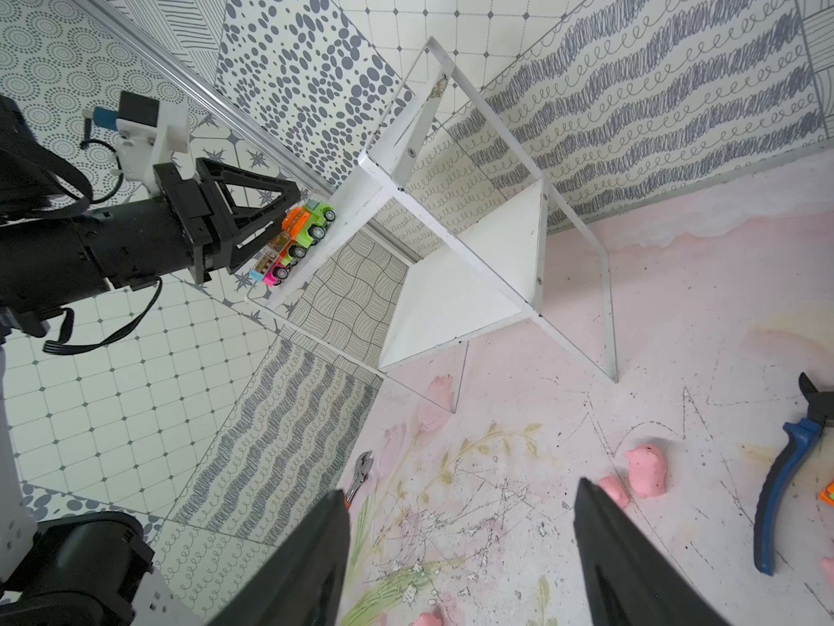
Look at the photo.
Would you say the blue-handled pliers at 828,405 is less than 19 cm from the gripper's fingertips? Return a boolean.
false
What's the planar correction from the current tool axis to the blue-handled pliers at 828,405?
27.9 cm right / 9.4 cm down
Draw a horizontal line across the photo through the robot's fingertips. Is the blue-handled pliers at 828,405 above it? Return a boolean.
true
